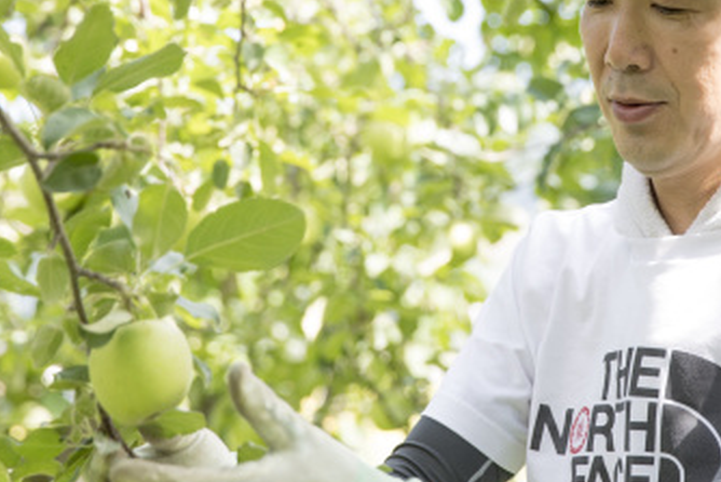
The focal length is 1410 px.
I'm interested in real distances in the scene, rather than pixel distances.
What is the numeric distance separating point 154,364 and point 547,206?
1848 millimetres

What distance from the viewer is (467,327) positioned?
295 centimetres

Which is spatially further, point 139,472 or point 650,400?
point 650,400

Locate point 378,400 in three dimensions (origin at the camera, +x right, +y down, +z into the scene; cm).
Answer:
(4, 34, 303)

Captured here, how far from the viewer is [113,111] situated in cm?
160

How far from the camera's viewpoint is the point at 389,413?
299cm

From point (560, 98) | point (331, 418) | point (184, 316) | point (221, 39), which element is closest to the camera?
point (184, 316)

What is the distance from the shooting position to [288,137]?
3.13 m

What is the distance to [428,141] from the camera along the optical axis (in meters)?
2.69

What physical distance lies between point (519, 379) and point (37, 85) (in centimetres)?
59

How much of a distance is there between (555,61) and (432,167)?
57cm

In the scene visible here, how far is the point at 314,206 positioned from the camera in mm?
2674

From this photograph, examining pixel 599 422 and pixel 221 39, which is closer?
pixel 599 422

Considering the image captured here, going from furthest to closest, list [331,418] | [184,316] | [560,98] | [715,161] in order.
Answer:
1. [331,418]
2. [560,98]
3. [184,316]
4. [715,161]

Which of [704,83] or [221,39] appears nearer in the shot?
[704,83]

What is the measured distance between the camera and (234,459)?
1.28 metres

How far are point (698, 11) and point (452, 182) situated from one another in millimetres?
1580

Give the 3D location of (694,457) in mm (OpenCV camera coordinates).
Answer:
(293, 190, 1230)

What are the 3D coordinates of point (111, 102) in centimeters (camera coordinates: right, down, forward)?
(-30, -17, 173)

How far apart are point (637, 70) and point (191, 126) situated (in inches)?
39.8

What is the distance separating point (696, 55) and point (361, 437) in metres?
2.57

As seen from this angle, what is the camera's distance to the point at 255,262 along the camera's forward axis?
42.7 inches

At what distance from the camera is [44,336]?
3.86 ft
